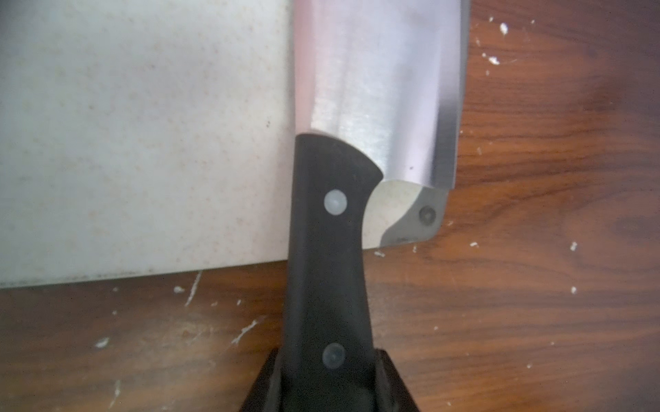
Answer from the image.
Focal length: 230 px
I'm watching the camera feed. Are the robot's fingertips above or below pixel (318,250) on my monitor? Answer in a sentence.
In the photo, the robot's fingertips are below pixel (318,250).
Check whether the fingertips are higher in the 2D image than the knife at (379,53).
No.
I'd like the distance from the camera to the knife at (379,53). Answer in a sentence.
The depth is 9.5 cm.
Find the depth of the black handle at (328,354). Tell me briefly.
About 7.6 cm from the camera.
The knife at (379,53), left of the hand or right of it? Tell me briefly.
Easy: right.
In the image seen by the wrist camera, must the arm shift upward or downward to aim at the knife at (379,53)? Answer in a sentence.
Move up in the image.
